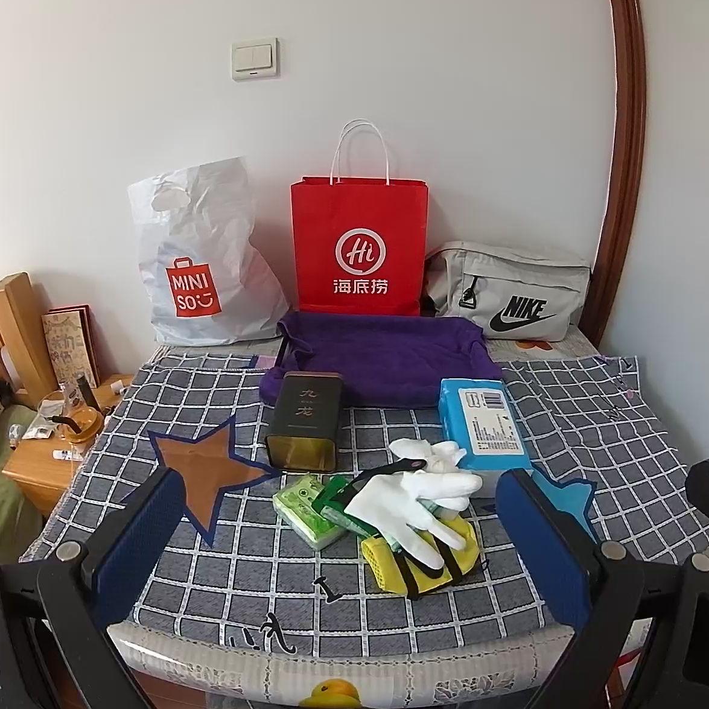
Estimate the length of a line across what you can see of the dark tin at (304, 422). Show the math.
Actual size: about 7.9 cm
Opposite edges: (270, 419), (338, 425)
Size in the image = sqrt((338 - 270)^2 + (425 - 419)^2) = 68 px
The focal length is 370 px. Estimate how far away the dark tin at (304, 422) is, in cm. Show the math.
Distance from the camera = focal length * actual size / size in the image = 370 * 7.9 / 68 = 43.0 cm
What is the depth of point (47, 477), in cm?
57.6
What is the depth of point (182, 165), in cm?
61.0
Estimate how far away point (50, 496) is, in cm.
59.1
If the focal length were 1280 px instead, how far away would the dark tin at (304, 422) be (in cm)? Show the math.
Distance from the camera = focal length * actual size / size in the image = 1280 * 7.9 / 68 = 148.7 cm
